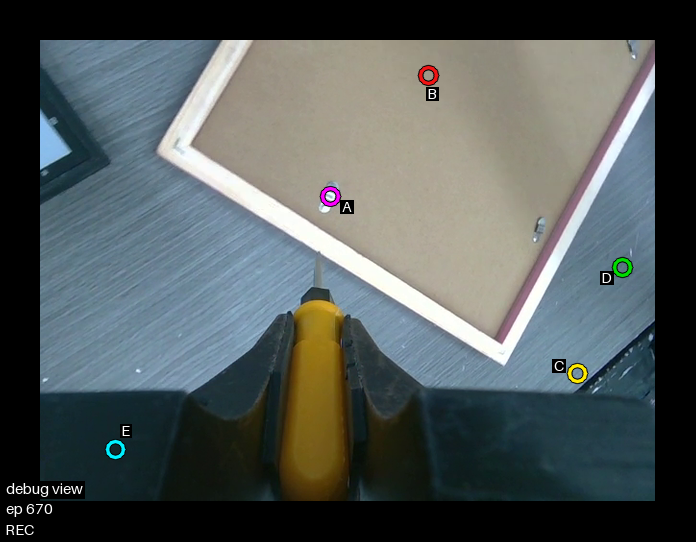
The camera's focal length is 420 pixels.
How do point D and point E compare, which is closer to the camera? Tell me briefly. point E
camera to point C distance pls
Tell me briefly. Approximately 45.6 centimeters.
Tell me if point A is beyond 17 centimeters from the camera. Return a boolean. True
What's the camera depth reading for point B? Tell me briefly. Roughly 32.4 centimeters.
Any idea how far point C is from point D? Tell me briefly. Close to 12.3 centimeters.
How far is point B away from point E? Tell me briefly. About 34.6 centimeters.
